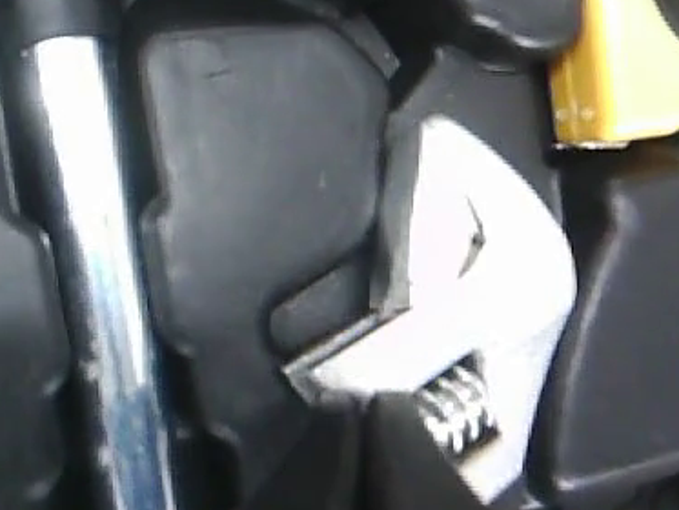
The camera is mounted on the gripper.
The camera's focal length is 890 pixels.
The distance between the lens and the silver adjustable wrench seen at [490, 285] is 13 cm.
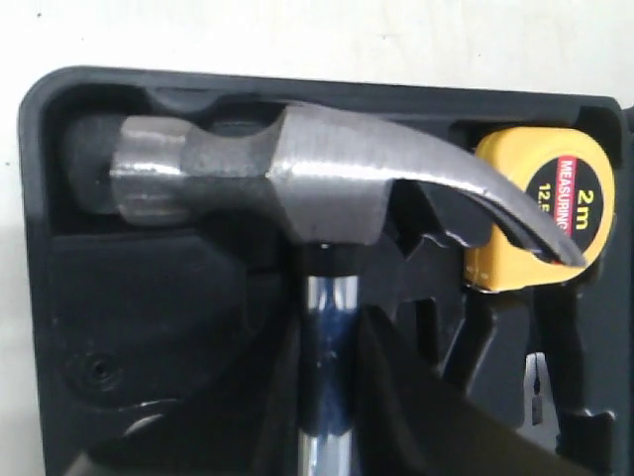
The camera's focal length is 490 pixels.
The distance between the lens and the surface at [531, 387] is 20 cm.
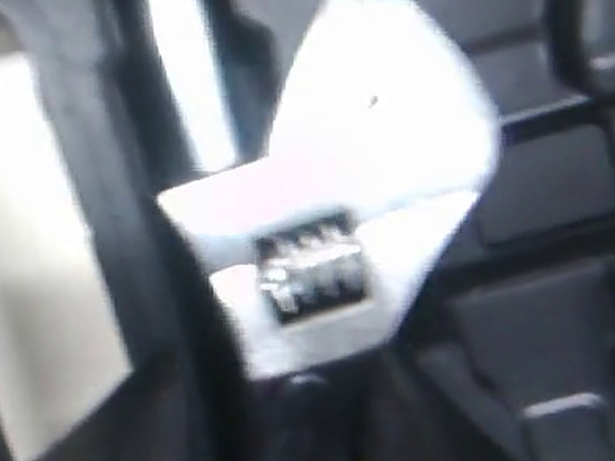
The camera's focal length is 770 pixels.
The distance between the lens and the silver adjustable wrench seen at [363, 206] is 11 cm.
